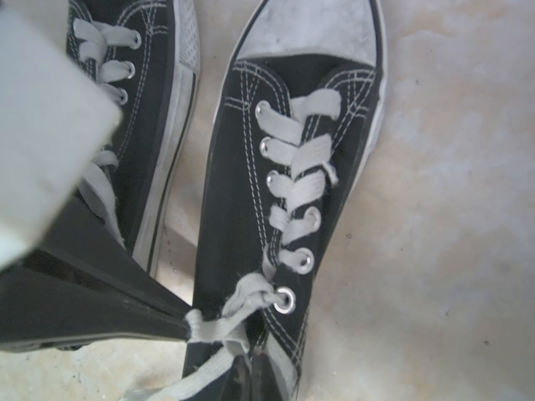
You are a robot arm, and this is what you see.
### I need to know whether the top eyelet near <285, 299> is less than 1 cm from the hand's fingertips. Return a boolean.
false

